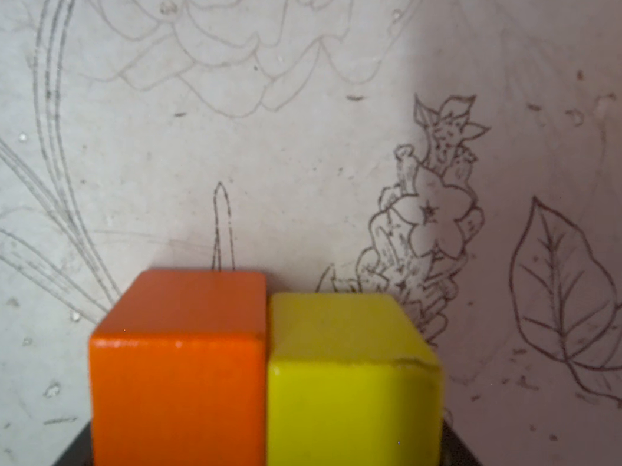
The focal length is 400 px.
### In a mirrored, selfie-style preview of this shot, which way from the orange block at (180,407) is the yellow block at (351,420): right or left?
left

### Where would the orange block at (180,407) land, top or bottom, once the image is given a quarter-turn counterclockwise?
bottom

